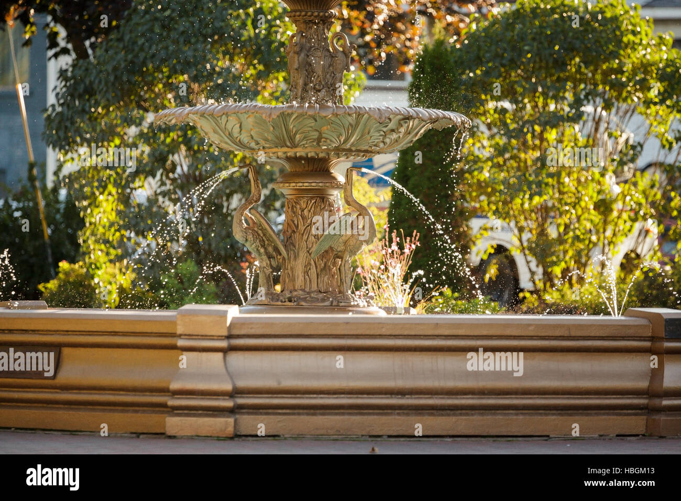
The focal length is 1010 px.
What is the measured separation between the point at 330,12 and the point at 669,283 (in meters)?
6.08

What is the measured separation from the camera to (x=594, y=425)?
5957 millimetres

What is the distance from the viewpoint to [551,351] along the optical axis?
235 inches

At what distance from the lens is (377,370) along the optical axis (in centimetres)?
588

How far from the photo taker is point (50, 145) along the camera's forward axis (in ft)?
49.5

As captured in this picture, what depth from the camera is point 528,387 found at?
5.91m

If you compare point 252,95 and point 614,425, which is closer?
point 614,425

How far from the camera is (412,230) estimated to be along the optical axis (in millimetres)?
13062

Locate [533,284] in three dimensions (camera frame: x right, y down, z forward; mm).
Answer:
(2819, 502, 14758)

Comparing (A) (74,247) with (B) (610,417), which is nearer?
(B) (610,417)

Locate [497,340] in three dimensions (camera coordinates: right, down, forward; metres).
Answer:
(0.92, 0.53, 5.91)

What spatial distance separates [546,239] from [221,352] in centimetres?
813

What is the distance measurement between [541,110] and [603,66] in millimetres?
974

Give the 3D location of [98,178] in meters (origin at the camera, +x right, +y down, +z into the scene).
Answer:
(-3.24, -0.96, 13.46)

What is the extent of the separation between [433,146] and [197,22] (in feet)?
11.3

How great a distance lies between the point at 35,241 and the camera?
1584 centimetres

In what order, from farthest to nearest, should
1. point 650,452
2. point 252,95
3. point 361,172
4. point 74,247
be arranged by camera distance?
point 361,172 → point 74,247 → point 252,95 → point 650,452

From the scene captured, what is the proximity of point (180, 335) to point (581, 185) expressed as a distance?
28.1 feet

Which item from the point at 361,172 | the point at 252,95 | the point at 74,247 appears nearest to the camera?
the point at 252,95

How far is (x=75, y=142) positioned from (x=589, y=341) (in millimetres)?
9350

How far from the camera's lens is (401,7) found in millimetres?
19078
